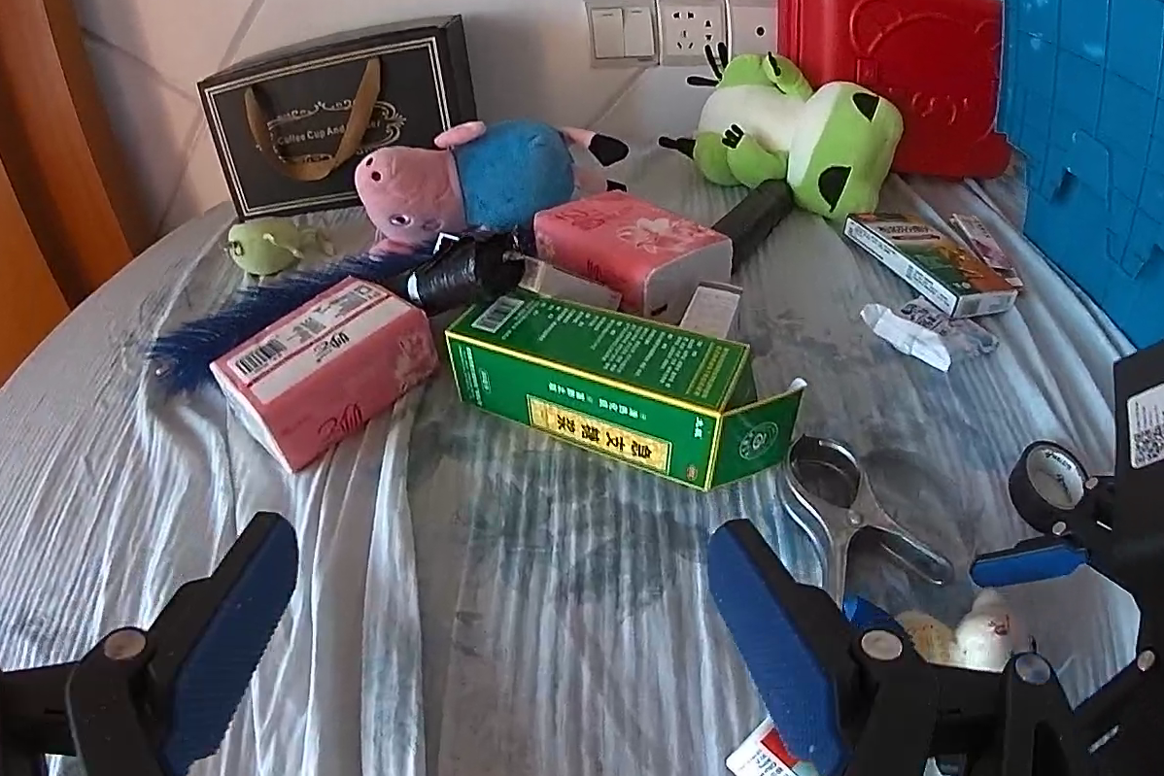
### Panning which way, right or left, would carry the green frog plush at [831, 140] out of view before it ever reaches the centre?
left

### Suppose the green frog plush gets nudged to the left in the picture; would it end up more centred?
yes

